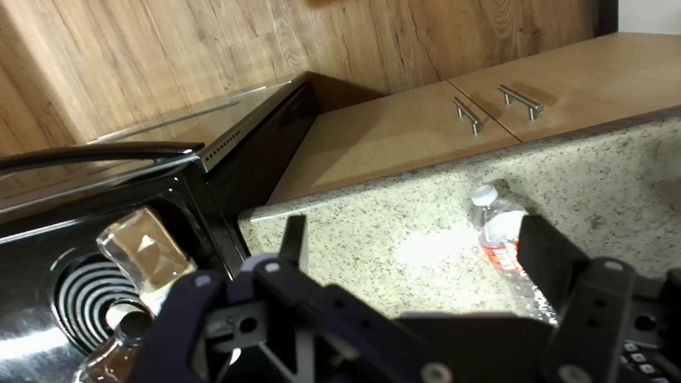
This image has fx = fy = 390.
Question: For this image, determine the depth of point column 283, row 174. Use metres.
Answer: ~0.765 metres

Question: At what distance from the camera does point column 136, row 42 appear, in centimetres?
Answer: ~128.2 centimetres

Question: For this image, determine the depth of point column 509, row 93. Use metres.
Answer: ~0.722 metres

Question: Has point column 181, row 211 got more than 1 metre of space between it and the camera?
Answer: no

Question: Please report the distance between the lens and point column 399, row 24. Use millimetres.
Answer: ~1193 millimetres

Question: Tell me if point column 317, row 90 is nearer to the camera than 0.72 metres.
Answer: no

